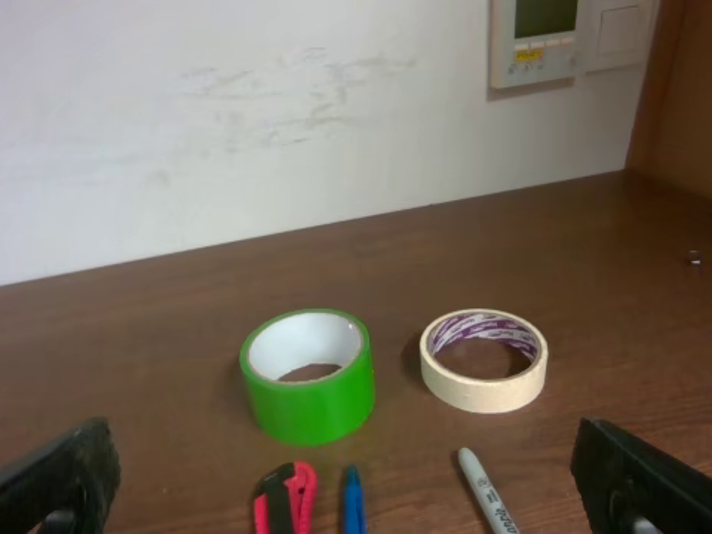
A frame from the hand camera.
- What's the z-distance of pixel (460, 358) from the camera? Roughly is fine.
- Pixel (460, 358) sits about 38 cm away.
- the depth at pixel (637, 190)? Roughly is fine.
- 63 cm or so.
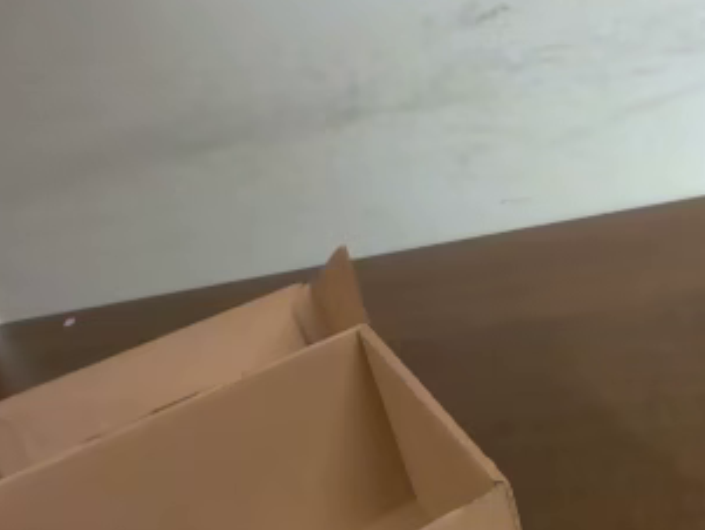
- What's the z-distance of pixel (525, 477) from the camera? Roughly is fine.
- Pixel (525, 477) sits about 36 cm away.
- the depth at pixel (59, 191)? Roughly is fine.
- 71 cm or so.
